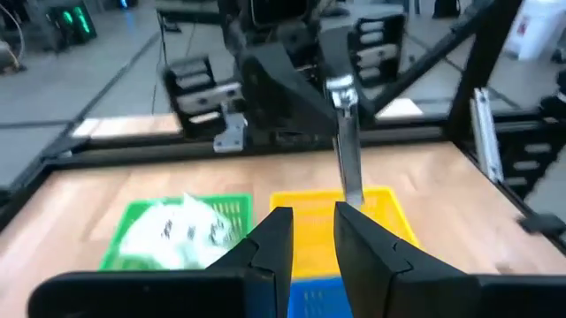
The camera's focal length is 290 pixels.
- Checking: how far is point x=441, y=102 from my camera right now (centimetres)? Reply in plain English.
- The z-distance from the camera to point x=441, y=102 is 229.6 centimetres.
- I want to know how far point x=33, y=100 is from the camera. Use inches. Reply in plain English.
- From where the picture was taken, point x=33, y=100 is about 101.4 inches away.
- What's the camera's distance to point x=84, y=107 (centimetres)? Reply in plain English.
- The depth of point x=84, y=107 is 245.1 centimetres.
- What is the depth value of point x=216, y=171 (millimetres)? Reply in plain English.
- Measured from the camera, point x=216, y=171 is 474 millimetres away.
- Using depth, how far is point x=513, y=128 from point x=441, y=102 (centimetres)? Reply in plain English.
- As the crow flies, point x=513, y=128 to point x=441, y=102 is 200.7 centimetres.
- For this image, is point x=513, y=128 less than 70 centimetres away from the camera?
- Yes.
